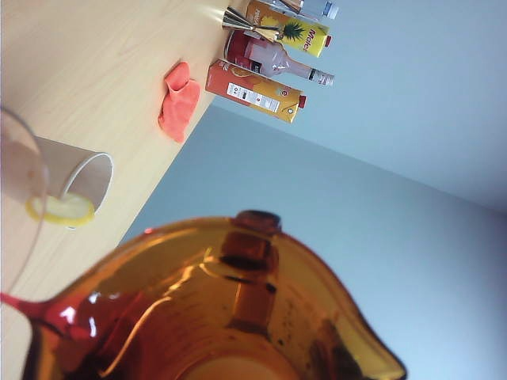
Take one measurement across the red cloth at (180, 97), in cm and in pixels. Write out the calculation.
Real span ≈ 16.2 cm
Opposite edges: (173, 139), (186, 63)
Span in pixels = sqrt((186 - 173)^2 + (139 - 63)^2) = 77 px
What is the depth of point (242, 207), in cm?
208.3
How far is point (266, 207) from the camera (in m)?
2.118
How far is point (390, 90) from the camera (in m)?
2.143
